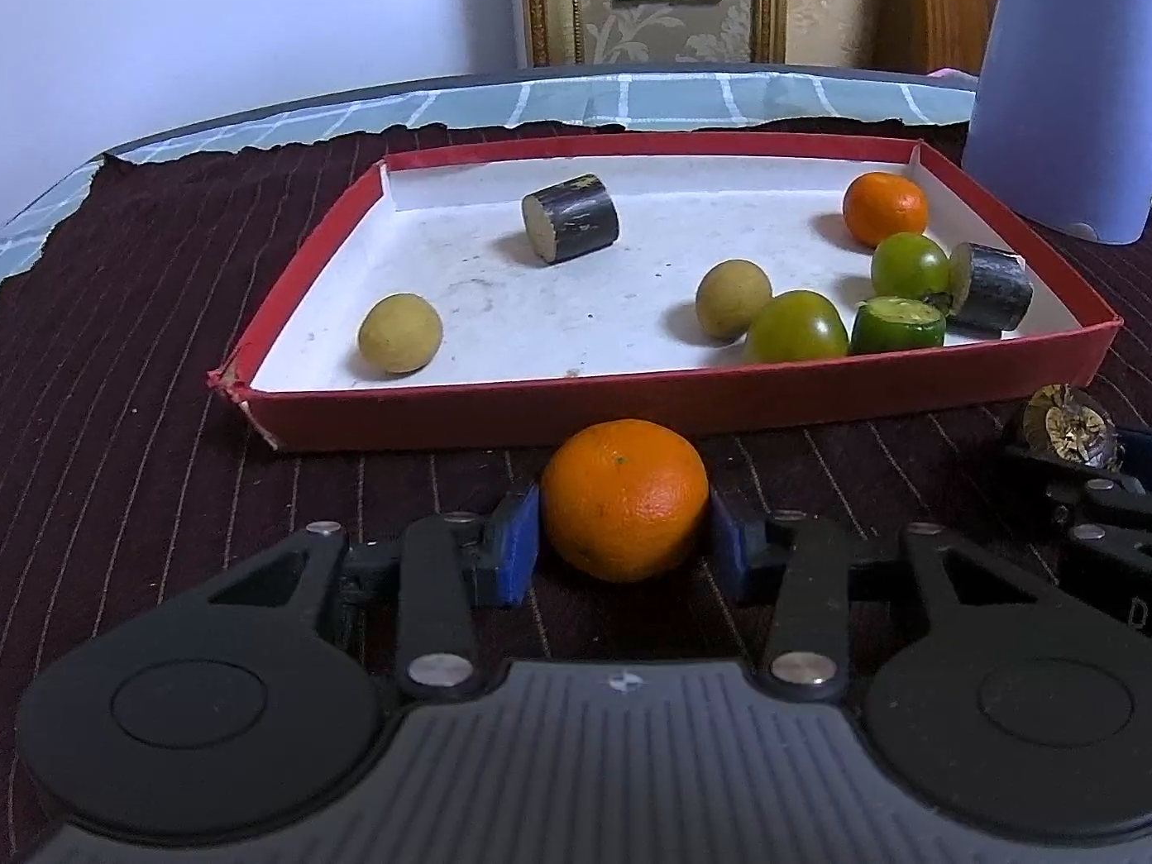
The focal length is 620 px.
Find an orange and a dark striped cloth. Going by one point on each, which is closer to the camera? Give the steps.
Orange: at (627, 484), depth ≈ 13.4 cm
Dark striped cloth: at (117, 484), depth ≈ 17.4 cm
Comparison: 13.4 < 17.4
Closer: orange
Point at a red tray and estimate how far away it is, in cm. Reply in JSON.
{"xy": [544, 354], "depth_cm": 22.8}
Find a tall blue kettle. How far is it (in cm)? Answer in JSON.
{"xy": [1073, 126], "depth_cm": 28.4}
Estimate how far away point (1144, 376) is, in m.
0.203
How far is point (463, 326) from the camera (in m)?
0.244
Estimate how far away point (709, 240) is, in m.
0.292
